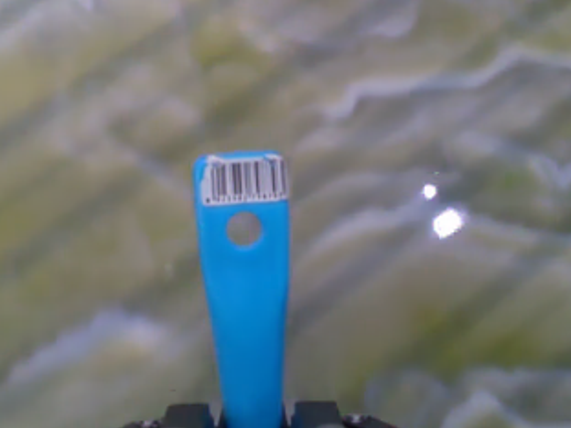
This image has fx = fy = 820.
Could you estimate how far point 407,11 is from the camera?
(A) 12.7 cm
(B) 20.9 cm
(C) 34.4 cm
C
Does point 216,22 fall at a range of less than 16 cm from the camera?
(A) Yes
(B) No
B
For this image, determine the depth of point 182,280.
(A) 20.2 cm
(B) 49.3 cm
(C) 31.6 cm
C
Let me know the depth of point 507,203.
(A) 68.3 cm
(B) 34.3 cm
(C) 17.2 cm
B
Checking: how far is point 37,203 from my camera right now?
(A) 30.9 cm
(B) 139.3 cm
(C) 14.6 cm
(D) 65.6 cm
A
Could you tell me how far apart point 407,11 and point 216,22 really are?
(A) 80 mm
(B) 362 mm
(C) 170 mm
A
